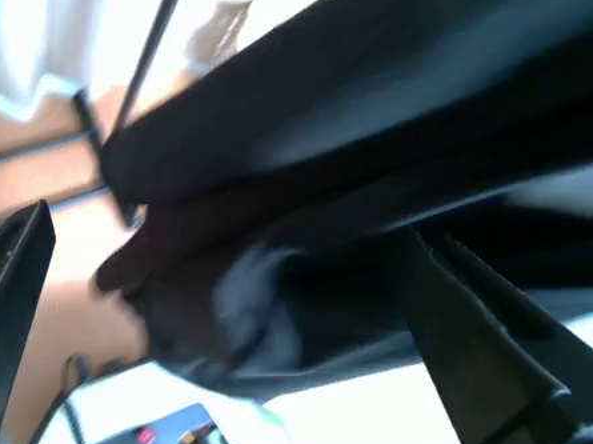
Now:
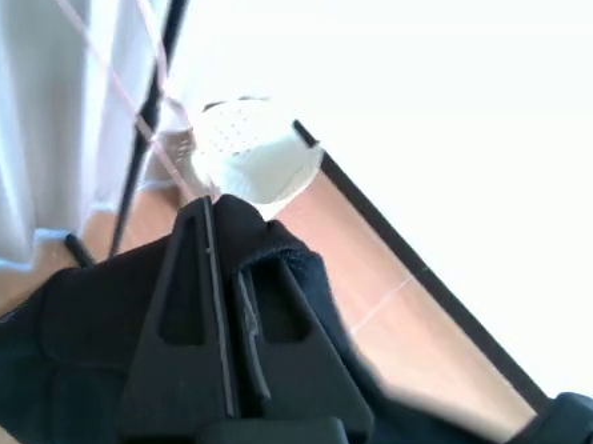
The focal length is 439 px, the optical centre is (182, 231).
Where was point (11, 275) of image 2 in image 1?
[4, 120]
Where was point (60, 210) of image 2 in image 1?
[77, 55]
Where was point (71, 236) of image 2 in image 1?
[82, 94]
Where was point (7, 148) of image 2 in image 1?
out of view
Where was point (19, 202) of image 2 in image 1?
[28, 13]
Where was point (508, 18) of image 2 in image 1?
out of view
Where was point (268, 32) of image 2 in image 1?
out of view
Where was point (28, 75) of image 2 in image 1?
out of view
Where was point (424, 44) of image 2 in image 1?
out of view
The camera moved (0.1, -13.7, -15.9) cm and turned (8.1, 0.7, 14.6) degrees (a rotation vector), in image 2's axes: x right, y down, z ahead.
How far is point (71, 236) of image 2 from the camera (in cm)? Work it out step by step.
Same point in image 1: (82, 94)
Lens distortion: small
Without the rotation = (82, 94) rotated by (-8.1, -0.7, -14.6) degrees = (57, 188)
Disparity in y = 188 − 236 = -48 px
Pixels from centre = 188 − 231 = -43 px
Depth = (focal length × move down − pixels from centre × move ahead) / disparity = (439 × (-13.7) − (-43) × (-15.9)) / (-48) = (-6014.3 − 683.7) / (-48) = -6698 / (-48) = 139.5 cm
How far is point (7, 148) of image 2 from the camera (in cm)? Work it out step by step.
Same point in image 1: out of view, so can't triangulate
Depth ≈ 84.1 cm
